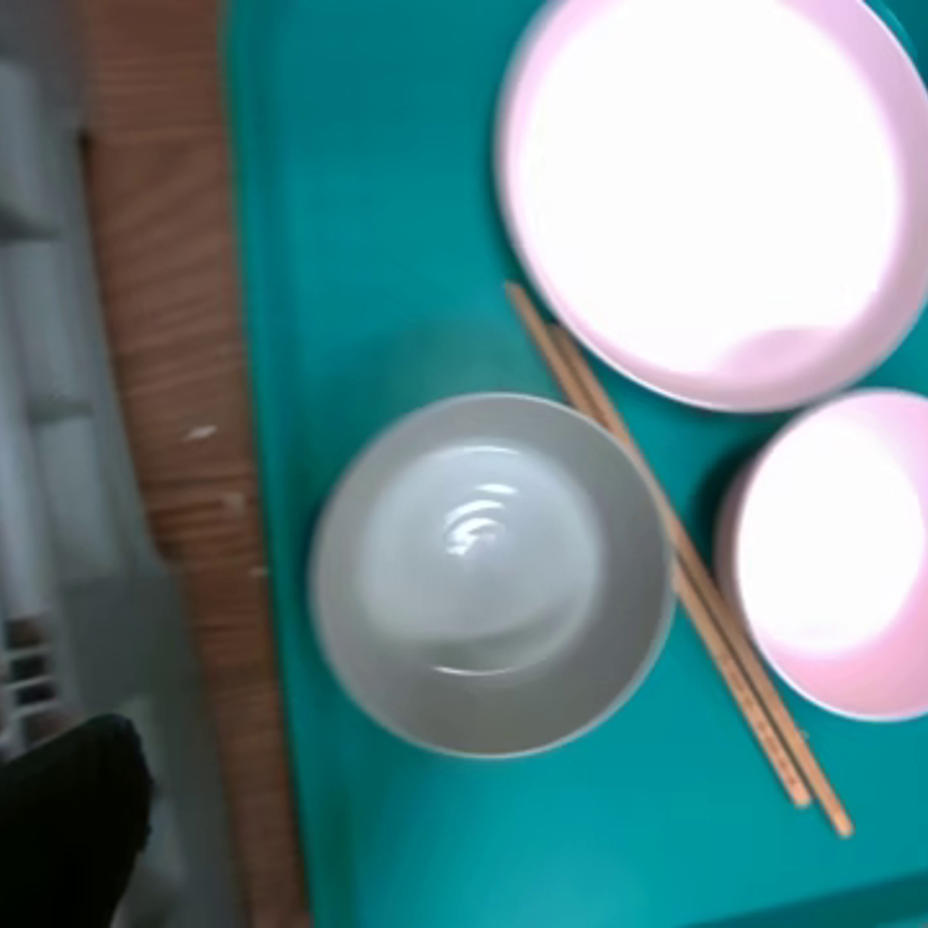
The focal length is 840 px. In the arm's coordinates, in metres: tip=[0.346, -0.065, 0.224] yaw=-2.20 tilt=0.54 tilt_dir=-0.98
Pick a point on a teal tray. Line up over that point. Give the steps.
Teal tray: pixel (635, 828)
Spot straight below the gripper: (420, 585)
Offset right in the picture ≈ 0.087 m
Offset up in the picture ≈ -0.097 m
Picture right, in the arm's axes = (cos(yaw), sin(yaw)) = (cos(-2.20), sin(-2.20)) = (-0.589, -0.808)
Picture up, in the arm's axes = (-sin(yaw), cos(yaw)) = (0.808, -0.589)
Move = offset right × picture right + offset up × picture up = 0.087 × (-0.589, -0.808) + (-0.097) × (0.808, -0.589) = (-0.130, -0.013) m
Goal = tip + move = (0.346, -0.065) + (-0.130, -0.013) = (0.216, -0.078) m
Distance to move = √((-0.130)² + (-0.013)²) = 0.131 m
Lined up before the move (within 0.02 m)? 0.131 ≥ 0.02, so no
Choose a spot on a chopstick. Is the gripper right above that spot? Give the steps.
Chopstick: pixel (710, 614)
Spot straight below the gripper: (420, 585)
Offset right in the picture ≈ 0.115 m
Offset up in the picture ≈ -0.012 m
Picture right, in the arm's axes = (cos(yaw), sin(yaw)) = (cos(-2.20), sin(-2.20)) = (-0.589, -0.808)
Picture up, in the arm's axes = (-sin(yaw), cos(yaw)) = (0.808, -0.589)
Move = offset right × picture right + offset up × picture up = 0.115 × (-0.589, -0.808) + (-0.012) × (0.808, -0.589) = (-0.077, -0.086) m
Goal = tip + move = (0.346, -0.065) + (-0.077, -0.086) = (0.269, -0.151) m
Distance to move = √((-0.077)² + (-0.086)²) = 0.115 m
Lined up (within 0.02 m)? 0.115 ≥ 0.02, so no
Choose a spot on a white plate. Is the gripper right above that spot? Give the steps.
White plate: pixel (720, 153)
Spot straight below the gripper: (420, 585)
Offset right in the picture ≈ 0.118 m
Offset up in the picture ≈ 0.175 m
Picture right, in the arm's axes = (cos(yaw), sin(yaw)) = (cos(-2.20), sin(-2.20)) = (-0.589, -0.808)
Picture up, in the arm's axes = (-sin(yaw), cos(yaw)) = (0.808, -0.589)
Move = offset right × picture right + offset up × picture up = 0.118 × (-0.589, -0.808) + 0.175 × (0.808, -0.589) = (0.072, -0.198) m
Goal = tip + move = (0.346, -0.065) + (0.072, -0.198) = (0.418, -0.263) m
Distance to move = √(0.072² + (-0.198)²) = 0.211 m
Lined up (within 0.02 m)? 0.211 ≥ 0.02, so no
